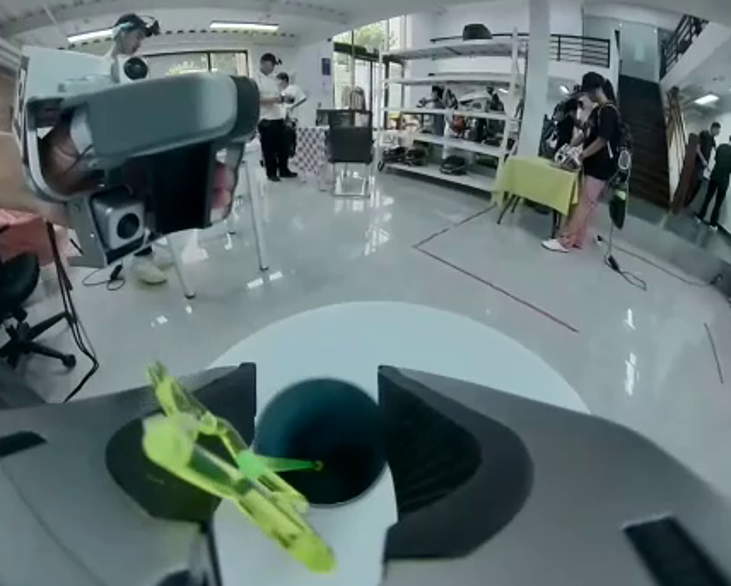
- What distance is the surface at [209, 55] from the camera at (m)? A rough figure will do. Digits only.
= 3.3
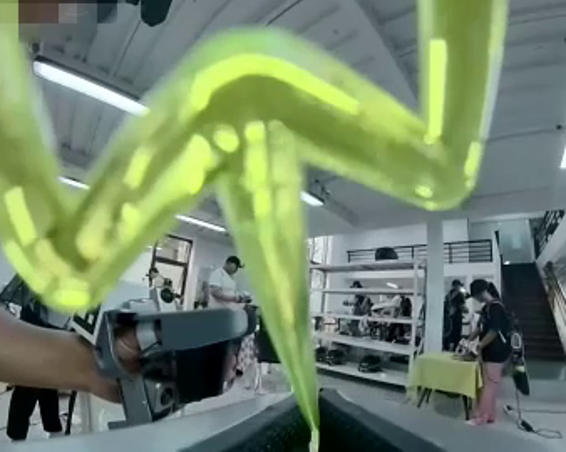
- What distance is the surface at [516, 342] from the camera at (m)? A rough figure will do. Digits only.
= 1.6
